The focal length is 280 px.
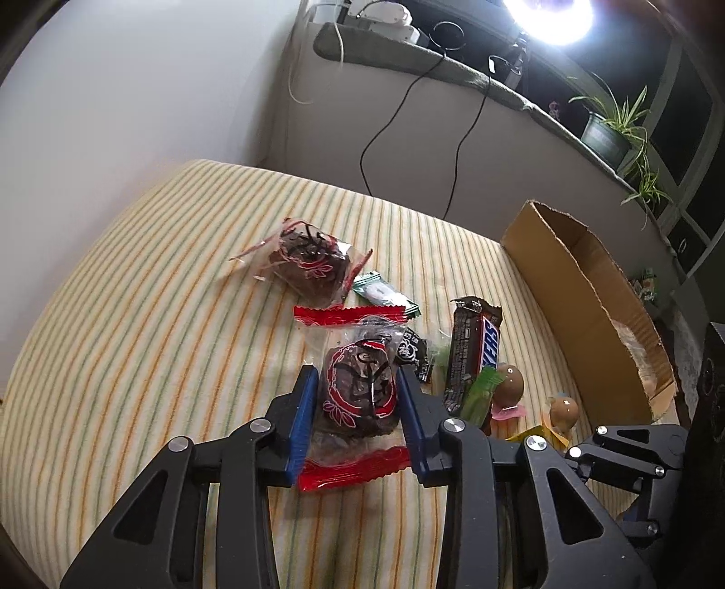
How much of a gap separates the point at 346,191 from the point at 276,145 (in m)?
0.373

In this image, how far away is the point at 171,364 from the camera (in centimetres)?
11.3

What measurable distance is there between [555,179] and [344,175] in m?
0.484

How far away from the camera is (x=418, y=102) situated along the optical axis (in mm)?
412

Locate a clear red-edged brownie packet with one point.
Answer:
(358, 394)

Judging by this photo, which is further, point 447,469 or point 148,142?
point 148,142

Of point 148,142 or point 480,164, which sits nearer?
point 148,142

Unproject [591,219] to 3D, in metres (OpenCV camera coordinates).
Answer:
(0.617, -0.217, 0.520)

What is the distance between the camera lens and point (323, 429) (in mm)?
103

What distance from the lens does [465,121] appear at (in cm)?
42.7

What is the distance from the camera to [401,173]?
0.521 meters

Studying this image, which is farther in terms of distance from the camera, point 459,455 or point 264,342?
point 264,342

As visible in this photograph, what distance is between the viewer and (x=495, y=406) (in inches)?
5.79

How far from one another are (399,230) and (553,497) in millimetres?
222

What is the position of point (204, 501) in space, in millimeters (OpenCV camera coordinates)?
(-46, 60, 58)

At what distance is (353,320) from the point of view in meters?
0.131

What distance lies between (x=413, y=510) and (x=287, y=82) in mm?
614

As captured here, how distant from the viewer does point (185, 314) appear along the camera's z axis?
132mm
